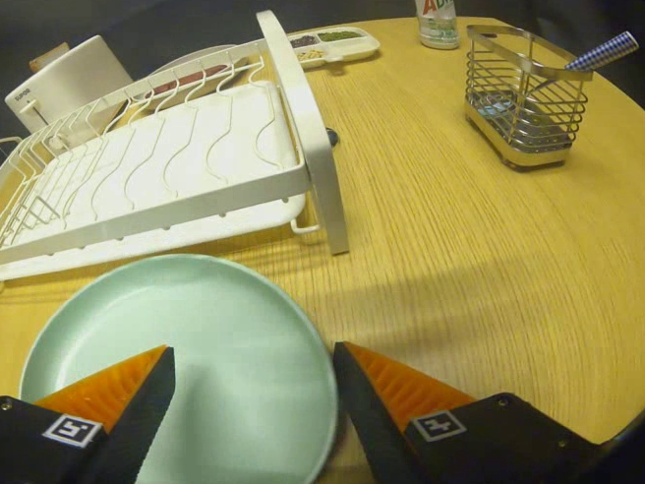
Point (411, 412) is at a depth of nine centimetres.
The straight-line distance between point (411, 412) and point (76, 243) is twenty-one centimetres.
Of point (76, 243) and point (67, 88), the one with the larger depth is point (67, 88).
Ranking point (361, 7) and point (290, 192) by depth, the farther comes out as point (361, 7).
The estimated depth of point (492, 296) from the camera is seventeen centimetres.
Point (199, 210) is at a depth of sixteen centimetres.
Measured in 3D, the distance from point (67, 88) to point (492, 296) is fifty-three centimetres.
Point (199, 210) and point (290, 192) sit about five centimetres from each other.
